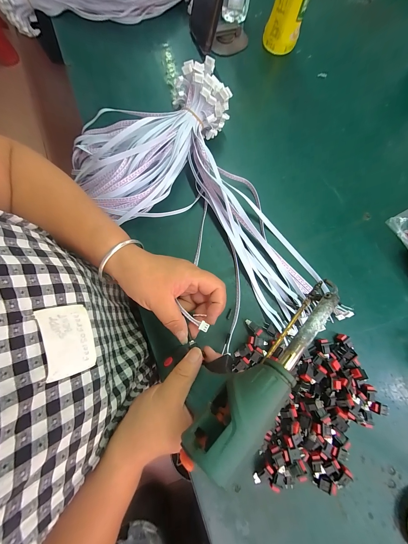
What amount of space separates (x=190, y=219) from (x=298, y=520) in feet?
1.343

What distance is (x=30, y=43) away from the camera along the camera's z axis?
4.119ft

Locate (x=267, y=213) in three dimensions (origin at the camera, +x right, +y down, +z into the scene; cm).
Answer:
(10.2, -9.3, 33.4)

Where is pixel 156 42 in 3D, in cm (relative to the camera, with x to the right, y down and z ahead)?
(-9.5, -46.4, 42.4)

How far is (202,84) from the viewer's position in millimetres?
291

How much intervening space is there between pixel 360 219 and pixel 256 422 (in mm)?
345

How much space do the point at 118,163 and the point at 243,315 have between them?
27.5cm

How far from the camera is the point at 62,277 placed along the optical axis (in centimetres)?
19.3

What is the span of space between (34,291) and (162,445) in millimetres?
168

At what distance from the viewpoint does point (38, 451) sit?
5.46 inches

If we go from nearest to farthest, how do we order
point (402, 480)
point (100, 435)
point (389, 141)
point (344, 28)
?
1. point (100, 435)
2. point (402, 480)
3. point (389, 141)
4. point (344, 28)

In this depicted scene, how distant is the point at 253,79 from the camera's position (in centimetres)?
40.0

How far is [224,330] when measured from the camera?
29.3cm

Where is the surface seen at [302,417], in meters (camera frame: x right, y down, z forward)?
(0.120, 0.178, 0.256)

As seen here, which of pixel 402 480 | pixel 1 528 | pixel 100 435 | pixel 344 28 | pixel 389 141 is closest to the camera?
pixel 1 528

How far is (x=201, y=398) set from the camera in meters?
0.178

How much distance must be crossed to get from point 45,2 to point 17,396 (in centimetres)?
67.6

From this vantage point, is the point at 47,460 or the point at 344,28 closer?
the point at 47,460

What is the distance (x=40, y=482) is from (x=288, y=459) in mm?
243

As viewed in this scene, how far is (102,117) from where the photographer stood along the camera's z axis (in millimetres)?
329

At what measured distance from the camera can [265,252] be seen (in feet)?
1.028

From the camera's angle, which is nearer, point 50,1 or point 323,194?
point 323,194

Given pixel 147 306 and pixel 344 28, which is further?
pixel 344 28
